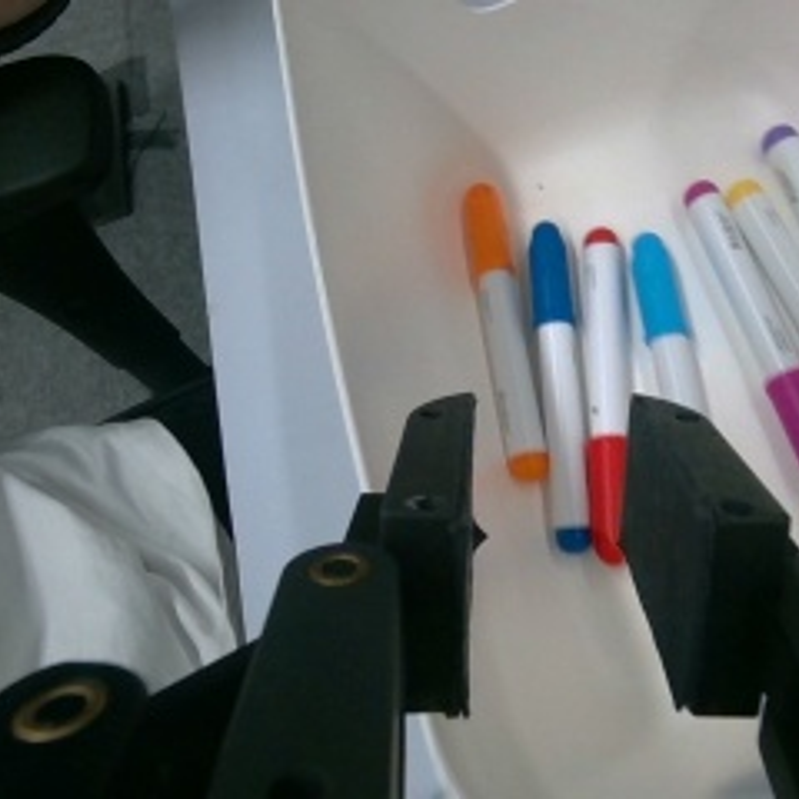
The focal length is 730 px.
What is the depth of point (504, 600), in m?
0.228
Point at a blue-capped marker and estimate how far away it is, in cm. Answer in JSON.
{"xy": [564, 431], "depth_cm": 27.6}
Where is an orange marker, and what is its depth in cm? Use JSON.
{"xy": [487, 228], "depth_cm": 30.5}
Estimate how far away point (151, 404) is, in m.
0.512
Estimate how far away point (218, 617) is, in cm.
39.4
